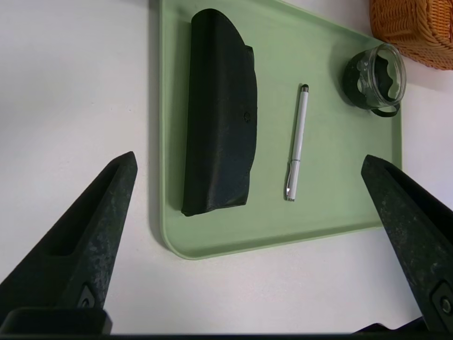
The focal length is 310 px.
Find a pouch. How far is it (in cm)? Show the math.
Location: (221, 117)
Edge pixels: (217, 209), (227, 17)
Apparent size = √((227 - 217)² + (209 - 17)²) = 192 px
Real size ≈ 16.6 cm
Distance = focal length · real size / apparent size = 310 · 16.6 / 192 = 26.8 cm
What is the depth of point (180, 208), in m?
0.277
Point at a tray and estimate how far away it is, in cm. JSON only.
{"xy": [277, 227], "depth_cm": 33.8}
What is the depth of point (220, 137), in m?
0.255
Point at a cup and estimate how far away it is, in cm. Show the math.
Location: (375, 78)
Edge pixels: (364, 109), (387, 44)
Apparent size = √((387 - 364)² + (109 - 44)²) = 69 px
Real size ≈ 8.4 cm
Distance = focal length · real size / apparent size = 310 · 8.4 / 69 = 37.7 cm
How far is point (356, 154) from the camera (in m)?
0.417
